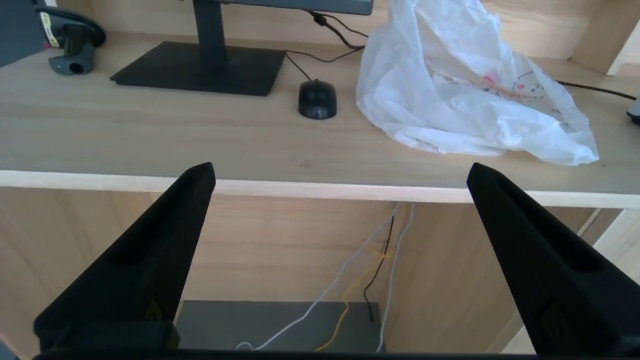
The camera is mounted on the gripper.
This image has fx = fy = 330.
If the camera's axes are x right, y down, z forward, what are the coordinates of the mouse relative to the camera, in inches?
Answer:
-0.1, -4.4, 16.4
